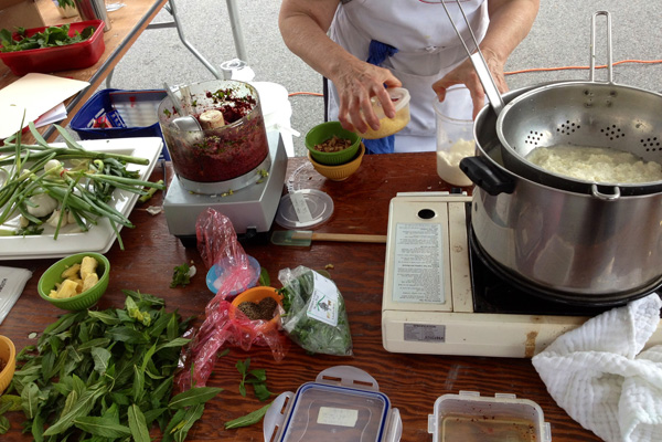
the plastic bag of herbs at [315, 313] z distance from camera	1.10 metres
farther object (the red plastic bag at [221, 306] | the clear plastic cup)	The clear plastic cup
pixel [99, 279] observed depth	1.25 metres
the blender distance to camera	1.27 metres
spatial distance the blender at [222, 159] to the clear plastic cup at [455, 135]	0.45 metres
